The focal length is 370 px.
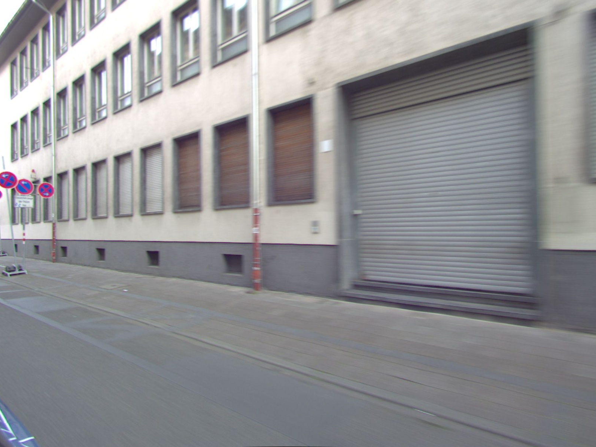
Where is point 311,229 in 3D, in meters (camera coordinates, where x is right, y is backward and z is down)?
(0.27, -7.17, 0.11)

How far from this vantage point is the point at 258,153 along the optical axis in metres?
8.05

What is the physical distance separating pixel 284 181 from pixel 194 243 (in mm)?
3252

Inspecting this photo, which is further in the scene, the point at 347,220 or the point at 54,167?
the point at 54,167

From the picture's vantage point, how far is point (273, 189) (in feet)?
26.2

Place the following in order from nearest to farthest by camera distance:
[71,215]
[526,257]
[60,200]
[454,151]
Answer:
1. [526,257]
2. [454,151]
3. [71,215]
4. [60,200]

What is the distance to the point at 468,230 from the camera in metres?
5.75

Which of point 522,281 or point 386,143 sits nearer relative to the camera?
point 522,281

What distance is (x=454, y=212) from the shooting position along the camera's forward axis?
5.88 m

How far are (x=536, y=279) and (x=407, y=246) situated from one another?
187 centimetres

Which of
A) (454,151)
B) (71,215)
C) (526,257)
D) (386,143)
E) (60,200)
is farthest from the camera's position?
(60,200)

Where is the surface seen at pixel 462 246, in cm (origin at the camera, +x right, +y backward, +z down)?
(254, -580, 35)

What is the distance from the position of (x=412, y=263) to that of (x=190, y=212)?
19.5 ft

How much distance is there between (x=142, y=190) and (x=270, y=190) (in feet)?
17.8

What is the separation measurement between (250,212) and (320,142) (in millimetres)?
2312

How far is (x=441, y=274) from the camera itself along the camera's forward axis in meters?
5.98

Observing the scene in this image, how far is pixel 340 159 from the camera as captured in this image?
22.1 feet

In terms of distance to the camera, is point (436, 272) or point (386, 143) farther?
point (386, 143)

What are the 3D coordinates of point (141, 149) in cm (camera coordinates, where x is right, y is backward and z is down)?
(-481, -1136, -220)

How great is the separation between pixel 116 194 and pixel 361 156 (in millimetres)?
9297

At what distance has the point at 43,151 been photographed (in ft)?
56.4

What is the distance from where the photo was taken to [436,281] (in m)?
6.05

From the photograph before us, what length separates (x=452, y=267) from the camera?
589 centimetres
